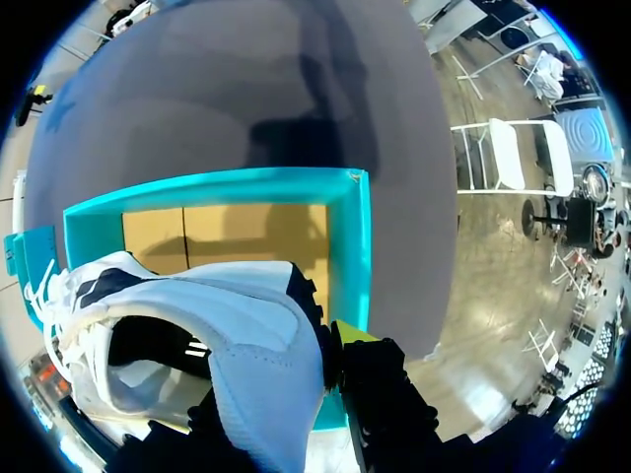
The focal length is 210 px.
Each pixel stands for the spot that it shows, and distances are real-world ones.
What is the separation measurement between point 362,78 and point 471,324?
191.2 centimetres

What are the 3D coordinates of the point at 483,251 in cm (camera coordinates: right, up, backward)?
(130.4, -7.9, -120.7)

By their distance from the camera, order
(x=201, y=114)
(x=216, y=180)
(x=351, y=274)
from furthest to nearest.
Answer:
1. (x=201, y=114)
2. (x=351, y=274)
3. (x=216, y=180)

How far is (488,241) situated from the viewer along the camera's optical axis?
3.942 ft

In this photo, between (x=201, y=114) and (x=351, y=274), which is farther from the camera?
(x=201, y=114)

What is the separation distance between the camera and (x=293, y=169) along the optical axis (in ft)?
0.460

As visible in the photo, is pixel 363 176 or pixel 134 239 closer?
pixel 363 176

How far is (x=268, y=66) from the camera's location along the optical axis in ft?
0.798

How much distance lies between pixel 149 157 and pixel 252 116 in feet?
0.622

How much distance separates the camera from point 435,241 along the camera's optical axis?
12.18 inches

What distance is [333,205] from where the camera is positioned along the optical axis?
25.6cm

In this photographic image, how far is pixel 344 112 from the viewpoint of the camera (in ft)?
0.876

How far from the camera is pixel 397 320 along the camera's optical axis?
1.060 feet

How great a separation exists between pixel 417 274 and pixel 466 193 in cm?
125.6

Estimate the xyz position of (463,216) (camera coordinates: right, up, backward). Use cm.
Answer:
(102.4, 17.2, -114.7)

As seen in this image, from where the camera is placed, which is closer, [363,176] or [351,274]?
[363,176]

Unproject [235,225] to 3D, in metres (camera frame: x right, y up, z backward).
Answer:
(-0.108, 0.023, -0.273)

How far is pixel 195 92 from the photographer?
23.7cm

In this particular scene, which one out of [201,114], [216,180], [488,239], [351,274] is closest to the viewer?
[216,180]

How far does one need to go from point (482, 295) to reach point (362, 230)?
1.822 meters

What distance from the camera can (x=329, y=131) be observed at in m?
0.270

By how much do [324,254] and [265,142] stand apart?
180 millimetres

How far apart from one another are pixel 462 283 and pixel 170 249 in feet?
5.406
